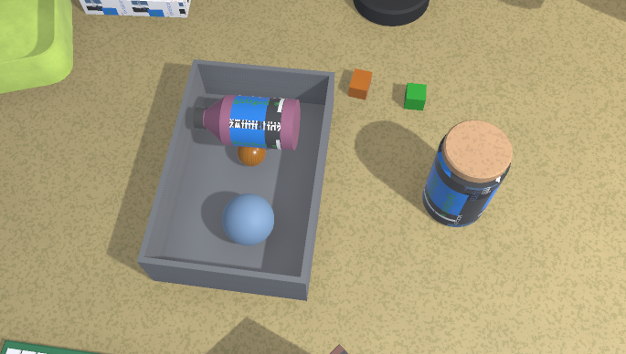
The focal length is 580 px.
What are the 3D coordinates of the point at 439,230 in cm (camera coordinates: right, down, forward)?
(16.6, 7.0, 77.1)

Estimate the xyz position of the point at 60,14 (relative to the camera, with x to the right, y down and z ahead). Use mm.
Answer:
(-391, -253, 886)

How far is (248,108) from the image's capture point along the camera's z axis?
28.92 inches

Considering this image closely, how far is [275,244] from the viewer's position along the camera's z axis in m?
0.76

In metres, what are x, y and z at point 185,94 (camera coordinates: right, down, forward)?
(-0.174, -0.113, 0.784)

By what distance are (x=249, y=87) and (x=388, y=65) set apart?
0.717 ft

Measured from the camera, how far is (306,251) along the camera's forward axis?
2.234ft

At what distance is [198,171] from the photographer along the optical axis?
0.81 m

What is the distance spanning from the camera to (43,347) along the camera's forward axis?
693 millimetres

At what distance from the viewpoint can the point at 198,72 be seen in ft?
2.69

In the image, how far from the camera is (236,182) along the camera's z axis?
31.62 inches

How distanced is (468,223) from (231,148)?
34.0cm

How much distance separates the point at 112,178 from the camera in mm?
811

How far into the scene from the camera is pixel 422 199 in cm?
78.3

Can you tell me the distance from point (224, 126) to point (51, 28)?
1.349ft
